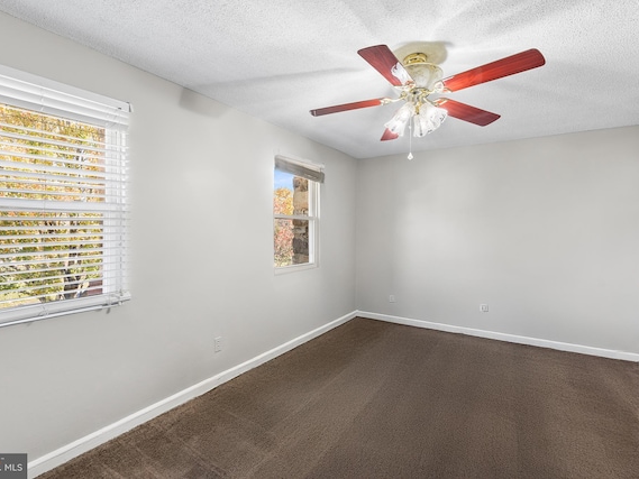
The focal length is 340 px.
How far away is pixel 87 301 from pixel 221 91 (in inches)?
70.5

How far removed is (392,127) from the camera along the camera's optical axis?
7.31 ft

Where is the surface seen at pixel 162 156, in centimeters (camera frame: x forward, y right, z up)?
(241, -115, 60)

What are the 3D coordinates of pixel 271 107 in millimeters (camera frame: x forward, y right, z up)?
(2970, -431, 1174)

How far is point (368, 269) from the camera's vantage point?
16.6ft

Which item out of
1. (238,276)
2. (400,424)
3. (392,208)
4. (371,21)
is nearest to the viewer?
(371,21)

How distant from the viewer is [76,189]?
2.01 meters

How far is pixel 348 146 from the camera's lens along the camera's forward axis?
437cm

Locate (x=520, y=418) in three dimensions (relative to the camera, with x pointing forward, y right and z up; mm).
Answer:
(2466, 1441, -1291)

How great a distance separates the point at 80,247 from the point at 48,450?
1.16m

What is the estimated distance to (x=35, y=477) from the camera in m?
1.77

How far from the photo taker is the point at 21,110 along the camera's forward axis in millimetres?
1773

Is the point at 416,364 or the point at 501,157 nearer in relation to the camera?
the point at 416,364

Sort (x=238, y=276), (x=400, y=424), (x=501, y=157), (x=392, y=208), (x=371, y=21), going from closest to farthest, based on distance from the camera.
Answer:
1. (x=371, y=21)
2. (x=400, y=424)
3. (x=238, y=276)
4. (x=501, y=157)
5. (x=392, y=208)

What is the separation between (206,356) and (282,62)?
2322mm

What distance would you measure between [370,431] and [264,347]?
1.46 metres

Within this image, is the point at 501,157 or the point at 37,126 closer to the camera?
the point at 37,126

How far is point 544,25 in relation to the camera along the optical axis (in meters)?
1.78

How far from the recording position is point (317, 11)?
167cm

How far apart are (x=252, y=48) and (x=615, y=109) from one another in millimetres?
3175

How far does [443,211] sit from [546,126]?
143 centimetres

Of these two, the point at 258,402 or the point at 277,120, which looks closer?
the point at 258,402

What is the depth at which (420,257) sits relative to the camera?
4669 millimetres
